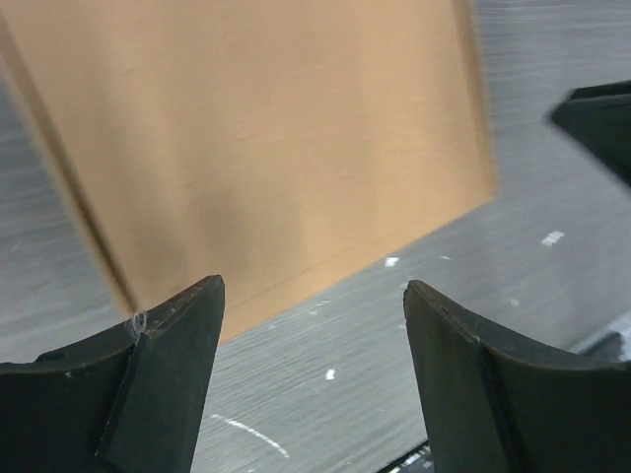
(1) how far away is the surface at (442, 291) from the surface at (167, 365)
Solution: About 30.9 centimetres apart.
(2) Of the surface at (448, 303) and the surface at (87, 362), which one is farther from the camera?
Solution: the surface at (448, 303)
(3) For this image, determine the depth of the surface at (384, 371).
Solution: 34.0 centimetres, roughly.
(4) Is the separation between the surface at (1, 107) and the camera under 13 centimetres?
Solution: Nope
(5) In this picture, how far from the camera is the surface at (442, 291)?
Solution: The surface at (442, 291) sits about 36.2 centimetres away.
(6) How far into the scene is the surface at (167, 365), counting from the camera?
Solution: Around 9.5 centimetres.
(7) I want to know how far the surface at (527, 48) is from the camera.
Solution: Approximately 37.8 centimetres.
